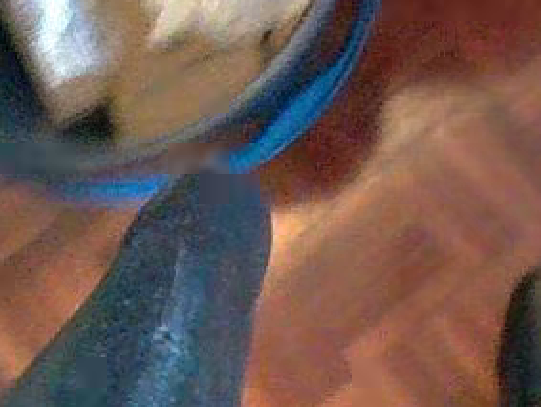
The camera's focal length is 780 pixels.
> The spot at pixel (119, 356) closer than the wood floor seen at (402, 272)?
Yes
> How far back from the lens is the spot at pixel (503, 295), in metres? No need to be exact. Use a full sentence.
From the lens, the spot at pixel (503, 295) is about 0.64 metres away.
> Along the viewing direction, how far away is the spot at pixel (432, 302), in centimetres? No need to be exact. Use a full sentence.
The spot at pixel (432, 302) appears at a camera distance of 65 centimetres.
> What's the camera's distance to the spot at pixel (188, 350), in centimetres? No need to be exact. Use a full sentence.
Seen from the camera, the spot at pixel (188, 350) lies at a depth of 7 centimetres.
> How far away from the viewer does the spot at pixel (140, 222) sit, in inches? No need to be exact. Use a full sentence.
Relative to the camera, the spot at pixel (140, 222) sits at a depth of 3 inches.
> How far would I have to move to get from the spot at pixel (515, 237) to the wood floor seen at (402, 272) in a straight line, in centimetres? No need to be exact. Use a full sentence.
Taking depth into account, the spot at pixel (515, 237) and the wood floor seen at (402, 272) are 10 centimetres apart.
